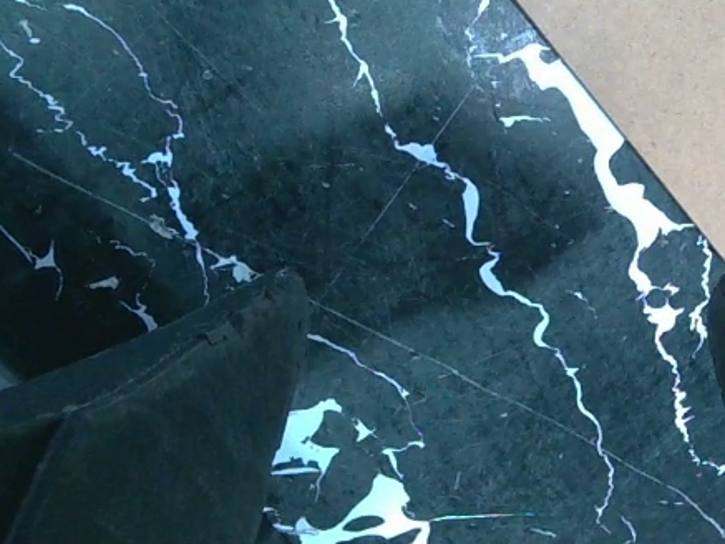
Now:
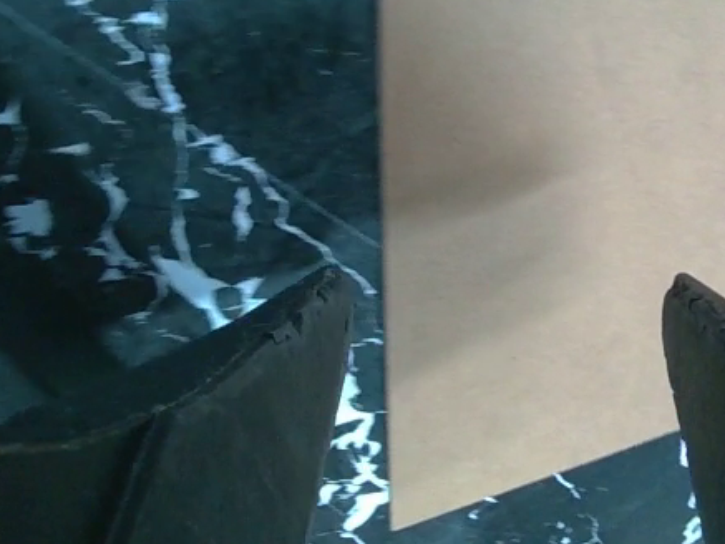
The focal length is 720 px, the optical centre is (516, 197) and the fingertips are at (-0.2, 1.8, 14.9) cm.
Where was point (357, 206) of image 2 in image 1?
[377, 309]
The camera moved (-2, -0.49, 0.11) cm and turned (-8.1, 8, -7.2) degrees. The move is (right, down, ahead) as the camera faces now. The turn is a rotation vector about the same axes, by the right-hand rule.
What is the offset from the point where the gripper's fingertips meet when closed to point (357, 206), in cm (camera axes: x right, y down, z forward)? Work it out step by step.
In image 1: (377, 309)
Lens distortion: small
Without the rotation = (377, 309) rotated by (8.1, -8, 7.2) degrees = (264, 184)
Shift in x = 264 - 357 = -93 px
Pixels from centre = 264 - 516 = -252 px
Depth = (focal length * move right - pixels from centre * move ahead) / shift = (720 * (-2) - (-252) * 0.11) / (-93) = (-1440 - (-27.72)) / (-93) = -1412.28 / (-93) = 15.2 cm
Right of the camera = (x - centre x) * depth / focal length = (357 - 516) * 15.2 / 720 = -3.4 cm
Down from the camera = (y - centre y) * depth / focal length = (206 - 197) * 15.2 / 720 = 0.2 cm
Offset = (right, down, depth) - fingertips = (-3.4, 0.2, 15.2) - (-0.2, 1.8, 14.9) = (-3.2, -1.6, 0.3) cm
If I closed now, would that point be between the fingertips? maybe
